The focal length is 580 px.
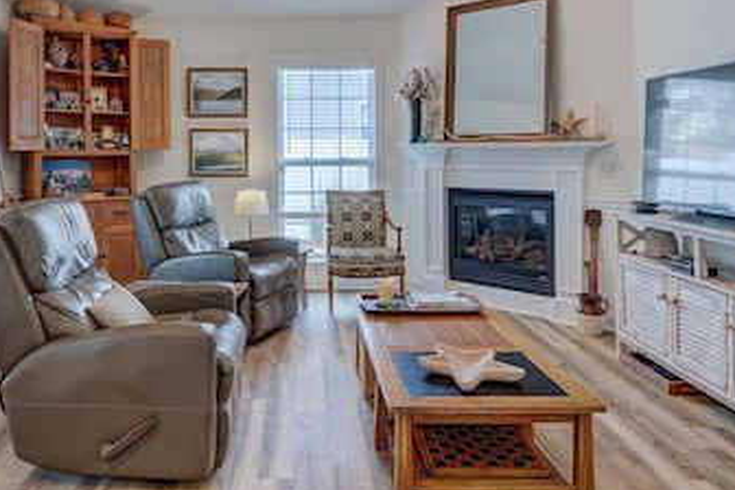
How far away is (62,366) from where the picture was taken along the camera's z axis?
211 centimetres

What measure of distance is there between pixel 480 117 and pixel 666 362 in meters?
2.28

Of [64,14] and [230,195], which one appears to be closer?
[64,14]

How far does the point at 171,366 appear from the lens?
7.01 feet

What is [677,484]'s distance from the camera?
2.51 meters

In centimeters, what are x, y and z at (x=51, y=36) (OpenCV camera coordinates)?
(-265, -174, 437)

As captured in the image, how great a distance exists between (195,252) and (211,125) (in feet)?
5.79

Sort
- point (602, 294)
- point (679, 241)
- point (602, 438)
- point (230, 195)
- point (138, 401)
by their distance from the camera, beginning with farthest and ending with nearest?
point (230, 195) > point (602, 294) > point (679, 241) > point (602, 438) > point (138, 401)

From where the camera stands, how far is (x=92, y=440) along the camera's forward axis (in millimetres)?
2188

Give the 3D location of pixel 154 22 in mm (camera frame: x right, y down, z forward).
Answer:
(-2050, -2128, 5088)

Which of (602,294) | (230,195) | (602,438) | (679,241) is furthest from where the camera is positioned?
(230,195)

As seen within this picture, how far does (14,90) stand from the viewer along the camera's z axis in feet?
12.8

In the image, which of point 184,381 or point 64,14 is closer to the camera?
point 184,381

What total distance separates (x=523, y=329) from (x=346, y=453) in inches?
89.4

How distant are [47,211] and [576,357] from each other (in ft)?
10.5

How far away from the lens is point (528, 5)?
447 cm

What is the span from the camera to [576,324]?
4.56 meters

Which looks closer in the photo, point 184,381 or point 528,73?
point 184,381

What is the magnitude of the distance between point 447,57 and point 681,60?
71.1 inches

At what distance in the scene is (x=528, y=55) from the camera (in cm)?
452

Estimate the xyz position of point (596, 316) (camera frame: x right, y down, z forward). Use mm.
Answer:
(1566, 456, 4368)

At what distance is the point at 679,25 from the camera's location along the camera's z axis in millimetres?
3634

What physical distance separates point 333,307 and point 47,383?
2.87 metres
